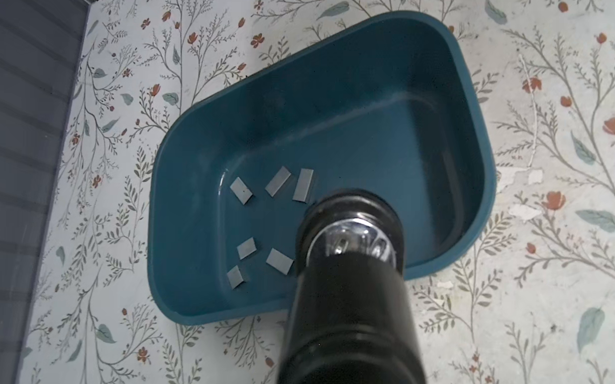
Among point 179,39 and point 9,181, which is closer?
point 179,39

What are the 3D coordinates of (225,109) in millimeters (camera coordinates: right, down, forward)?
(-65, -62, 295)

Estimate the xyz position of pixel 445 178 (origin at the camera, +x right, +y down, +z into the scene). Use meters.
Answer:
(0.101, -0.009, 0.238)

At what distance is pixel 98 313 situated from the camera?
14.77 inches

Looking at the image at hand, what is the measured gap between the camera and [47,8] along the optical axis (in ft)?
1.949

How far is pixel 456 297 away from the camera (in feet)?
0.691

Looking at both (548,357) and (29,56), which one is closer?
(548,357)

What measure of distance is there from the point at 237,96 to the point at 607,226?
26.9 centimetres

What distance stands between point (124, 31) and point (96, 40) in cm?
6.2

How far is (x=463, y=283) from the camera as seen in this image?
0.212 metres

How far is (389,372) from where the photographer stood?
55mm

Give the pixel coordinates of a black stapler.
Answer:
[351,287]

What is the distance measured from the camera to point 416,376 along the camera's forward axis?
5.7 centimetres

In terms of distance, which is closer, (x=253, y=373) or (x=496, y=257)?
(x=496, y=257)

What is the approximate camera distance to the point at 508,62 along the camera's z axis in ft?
0.799

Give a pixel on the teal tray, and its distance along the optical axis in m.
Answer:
(482,156), 0.169 m

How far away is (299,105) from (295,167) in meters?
0.049

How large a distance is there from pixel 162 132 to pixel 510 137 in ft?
1.192

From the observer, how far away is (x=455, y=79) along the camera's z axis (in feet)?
0.651
